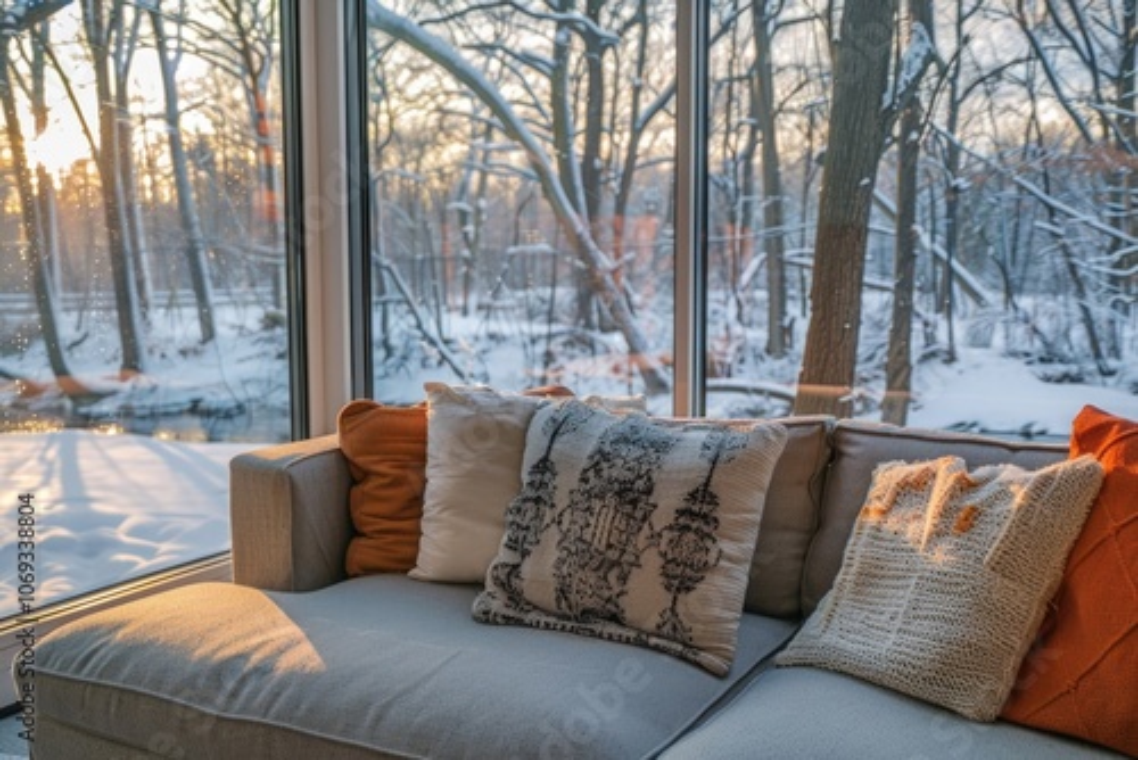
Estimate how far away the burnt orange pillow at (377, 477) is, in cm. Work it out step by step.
Opposite edges: (377, 402), (377, 574)
Physical size: about 39.1 cm
Size in pixels = 574 - 402 = 172 px
Focal length: about 1100 px
Distance from the camera = focal length * physical size / size in pixels = 1100 * 39.1 / 172 = 250.1 cm
